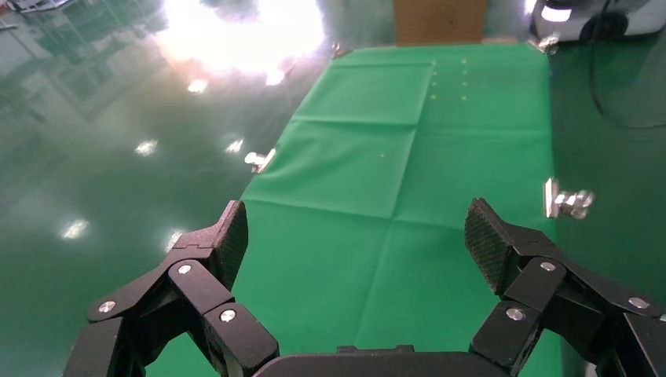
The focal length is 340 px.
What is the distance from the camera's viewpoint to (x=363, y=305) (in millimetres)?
530

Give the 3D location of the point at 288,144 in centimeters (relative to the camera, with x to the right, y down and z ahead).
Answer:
(-10.5, -11.1, 79.2)

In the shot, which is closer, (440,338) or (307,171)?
(440,338)

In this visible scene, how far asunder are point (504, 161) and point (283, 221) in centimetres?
45.0

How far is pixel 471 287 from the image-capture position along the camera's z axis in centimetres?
52.5

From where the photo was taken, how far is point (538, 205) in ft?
1.946

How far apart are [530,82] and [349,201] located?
0.547 m

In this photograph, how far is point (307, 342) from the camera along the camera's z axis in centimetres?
50.7

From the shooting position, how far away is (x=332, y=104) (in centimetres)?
87.7

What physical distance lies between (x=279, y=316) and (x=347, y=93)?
1.961 feet

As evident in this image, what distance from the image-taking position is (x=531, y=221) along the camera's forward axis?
57.5 cm

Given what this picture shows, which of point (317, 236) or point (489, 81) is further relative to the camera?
point (489, 81)

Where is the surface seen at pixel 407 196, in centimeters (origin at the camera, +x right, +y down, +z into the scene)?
(13.9, 0.8, 65.1)

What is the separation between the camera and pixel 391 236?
601 mm

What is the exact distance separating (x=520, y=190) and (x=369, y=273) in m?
0.318

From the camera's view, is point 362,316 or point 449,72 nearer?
point 362,316

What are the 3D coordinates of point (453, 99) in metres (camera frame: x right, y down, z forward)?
(0.287, -0.224, 0.818)

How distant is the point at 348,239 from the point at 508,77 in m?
0.596

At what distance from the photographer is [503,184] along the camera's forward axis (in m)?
0.634

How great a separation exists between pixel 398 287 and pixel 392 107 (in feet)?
1.509

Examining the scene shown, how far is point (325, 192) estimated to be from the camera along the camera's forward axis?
27.06 inches
